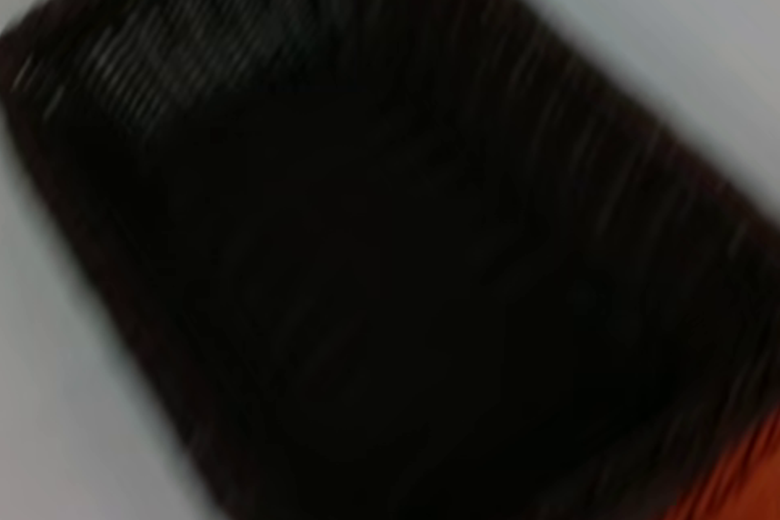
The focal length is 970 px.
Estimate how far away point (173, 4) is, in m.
0.43
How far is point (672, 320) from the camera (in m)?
0.39
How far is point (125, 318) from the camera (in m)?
0.33
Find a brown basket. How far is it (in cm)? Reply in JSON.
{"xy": [383, 252], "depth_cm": 43.3}
